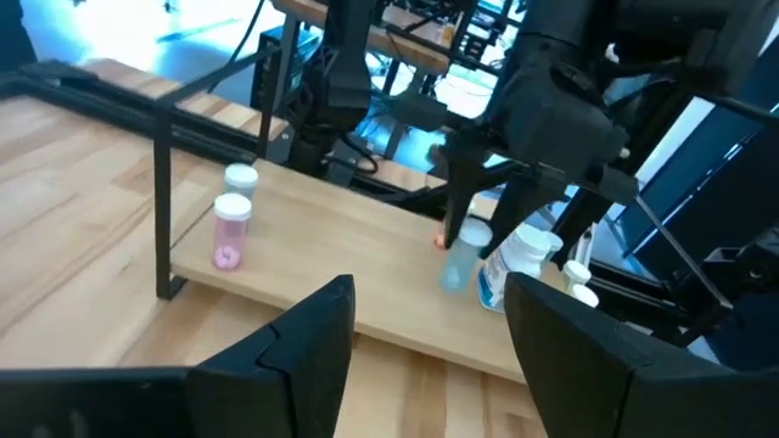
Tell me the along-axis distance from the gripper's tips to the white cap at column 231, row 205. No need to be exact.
Roughly 0.19 metres ahead of the tips.
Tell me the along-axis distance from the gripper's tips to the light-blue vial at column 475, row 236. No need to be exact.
Roughly 0.18 metres ahead of the tips.
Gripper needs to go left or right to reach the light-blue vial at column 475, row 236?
For the light-blue vial at column 475, row 236, it's right.
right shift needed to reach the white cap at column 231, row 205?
no
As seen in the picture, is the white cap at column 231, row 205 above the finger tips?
Yes.
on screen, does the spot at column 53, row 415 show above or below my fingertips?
The spot at column 53, row 415 appears below the fingertips in the photo.
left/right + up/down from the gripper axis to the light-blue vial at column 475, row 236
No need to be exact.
Move the gripper 0.05 metres to the right and 0.06 metres down.
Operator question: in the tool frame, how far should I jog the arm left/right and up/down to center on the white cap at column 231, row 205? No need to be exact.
The in-plane displacement from the gripper axis to the white cap at column 231, row 205 amounts to 0.13 metres to the left and 0.03 metres down.
